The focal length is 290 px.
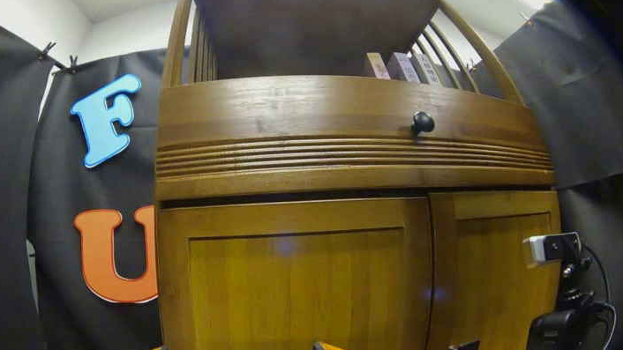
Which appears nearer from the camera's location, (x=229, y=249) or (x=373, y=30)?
(x=229, y=249)

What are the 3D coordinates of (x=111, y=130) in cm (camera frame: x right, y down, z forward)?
(-53.4, -17.1, 63.3)

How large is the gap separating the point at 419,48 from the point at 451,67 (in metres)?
0.14

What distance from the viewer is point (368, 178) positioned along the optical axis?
0.26 m

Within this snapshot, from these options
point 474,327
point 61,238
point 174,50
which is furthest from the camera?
point 61,238

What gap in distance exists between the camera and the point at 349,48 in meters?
0.69

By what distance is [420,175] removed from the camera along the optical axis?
268 mm

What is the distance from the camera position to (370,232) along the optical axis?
0.814ft

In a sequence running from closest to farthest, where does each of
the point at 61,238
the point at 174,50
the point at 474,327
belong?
the point at 474,327 → the point at 174,50 → the point at 61,238

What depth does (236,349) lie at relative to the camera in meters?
0.20

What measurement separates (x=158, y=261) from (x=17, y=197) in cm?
63.6

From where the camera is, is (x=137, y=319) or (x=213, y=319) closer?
(x=213, y=319)

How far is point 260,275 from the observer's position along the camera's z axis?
22.0cm

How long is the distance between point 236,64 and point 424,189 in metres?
0.63

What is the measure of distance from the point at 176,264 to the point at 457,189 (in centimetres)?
29.1

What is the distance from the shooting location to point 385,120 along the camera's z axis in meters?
0.28

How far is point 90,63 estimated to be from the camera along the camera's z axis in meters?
0.72

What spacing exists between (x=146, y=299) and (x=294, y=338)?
0.50 m

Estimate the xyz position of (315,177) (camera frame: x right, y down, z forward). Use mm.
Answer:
(4, 2, 248)

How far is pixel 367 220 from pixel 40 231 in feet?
2.56

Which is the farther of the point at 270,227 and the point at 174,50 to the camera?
the point at 174,50

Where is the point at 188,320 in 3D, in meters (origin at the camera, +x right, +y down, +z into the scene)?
(-0.102, 0.141, 0.194)

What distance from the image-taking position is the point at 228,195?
23.1cm
